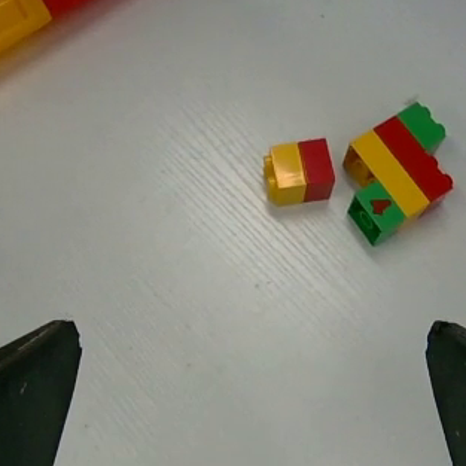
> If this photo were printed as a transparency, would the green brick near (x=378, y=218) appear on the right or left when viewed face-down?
Left
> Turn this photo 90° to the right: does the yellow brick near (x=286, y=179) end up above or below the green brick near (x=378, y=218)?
Above
